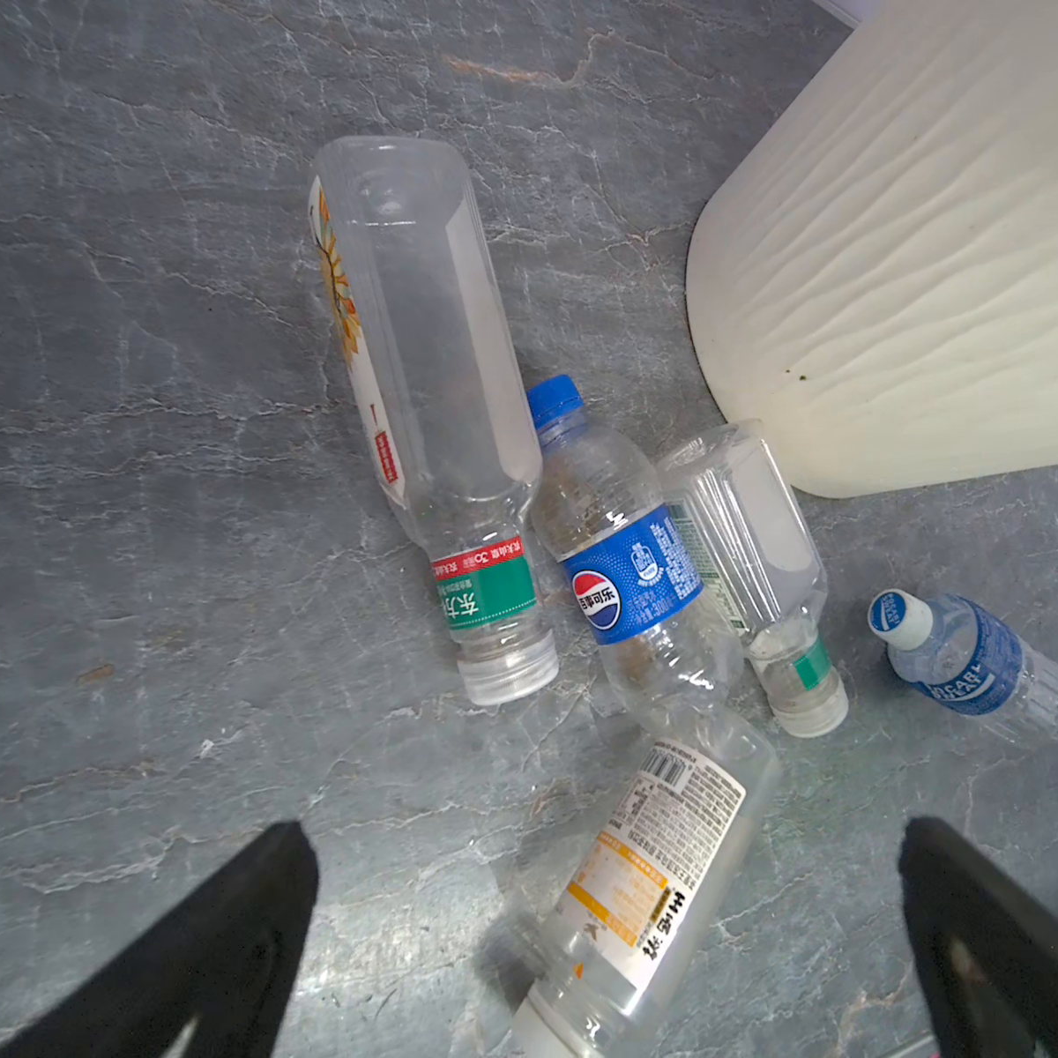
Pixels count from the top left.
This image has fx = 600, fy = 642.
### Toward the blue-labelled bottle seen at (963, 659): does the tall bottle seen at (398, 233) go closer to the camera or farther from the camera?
farther

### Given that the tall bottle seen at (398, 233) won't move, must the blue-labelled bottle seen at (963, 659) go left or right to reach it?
left

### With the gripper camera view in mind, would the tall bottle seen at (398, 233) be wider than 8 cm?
No

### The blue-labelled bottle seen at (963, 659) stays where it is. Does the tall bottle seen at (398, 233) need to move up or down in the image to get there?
down

